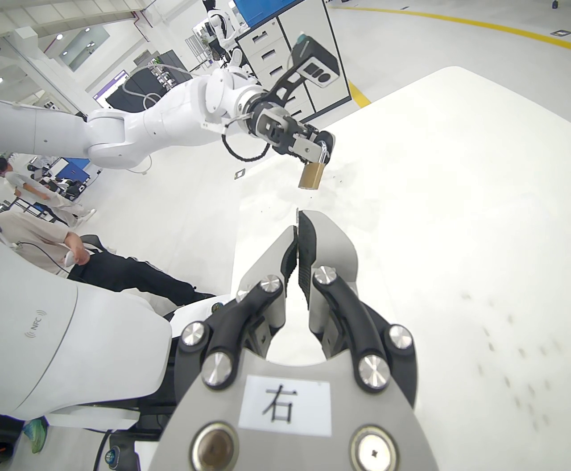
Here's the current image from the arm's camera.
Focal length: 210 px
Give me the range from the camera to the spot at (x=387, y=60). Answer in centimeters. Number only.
229.6
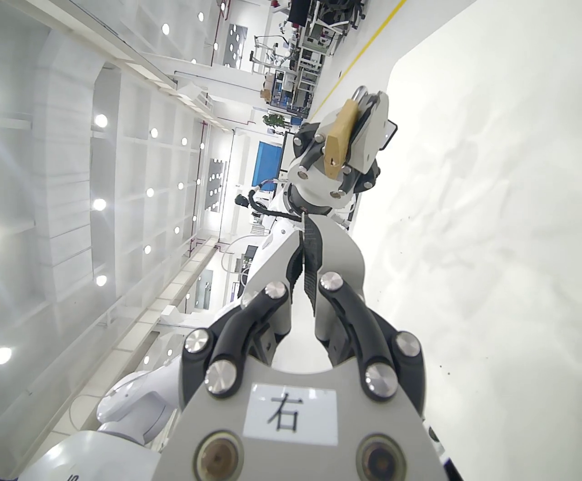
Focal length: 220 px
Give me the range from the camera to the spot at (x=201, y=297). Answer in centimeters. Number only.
692.0
